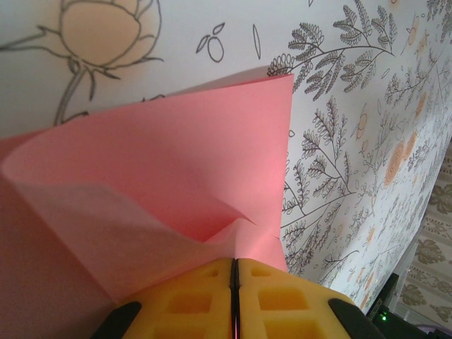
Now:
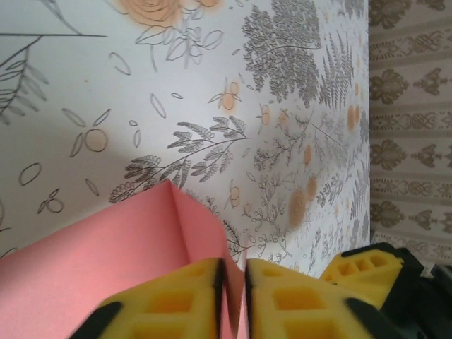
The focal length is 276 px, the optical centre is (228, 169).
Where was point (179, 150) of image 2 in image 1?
[340, 36]
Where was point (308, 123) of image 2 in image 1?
[435, 63]
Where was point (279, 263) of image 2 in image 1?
[364, 220]
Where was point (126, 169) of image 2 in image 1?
[292, 33]
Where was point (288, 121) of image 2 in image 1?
[424, 52]
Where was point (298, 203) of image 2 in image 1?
[397, 158]
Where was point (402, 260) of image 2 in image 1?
moved
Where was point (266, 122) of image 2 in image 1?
[410, 42]
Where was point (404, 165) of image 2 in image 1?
out of view
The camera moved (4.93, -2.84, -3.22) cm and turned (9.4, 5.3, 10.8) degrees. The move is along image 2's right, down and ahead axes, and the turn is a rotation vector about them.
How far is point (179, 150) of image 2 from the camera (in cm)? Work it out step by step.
Match in image 1: (340, 36)
Lens distortion: small
Corrected for the turn = (340, 36) rotated by (-9.4, -5.3, -10.8) degrees = (285, 76)
Shift in x = 285 − 179 = 106 px
Pixels from centre = 285 − 228 = 57 px
Depth = (focal length × move right − pixels from centre × move ahead) ÷ shift = (276 × 4.93 − 57 × (-3.22)) ÷ 106 = (1360.68 − (-183.54)) ÷ 106 = 1544.22 ÷ 106 = 14.6 cm
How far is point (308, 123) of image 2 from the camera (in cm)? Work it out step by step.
Match in image 1: (435, 63)
Lens distortion: small
Corrected for the turn = (435, 63) rotated by (-9.4, -5.3, -10.8) degrees = (372, 86)
Shift in x = 372 − 308 = 64 px
Pixels from centre = 372 − 228 = 144 px
Depth = (focal length × move right − pixels from centre × move ahead) ÷ shift = (276 × 4.93 − 144 × (-3.22)) ÷ 64 = (1360.68 − (-463.68)) ÷ 64 = 1824.36 ÷ 64 = 28.5 cm
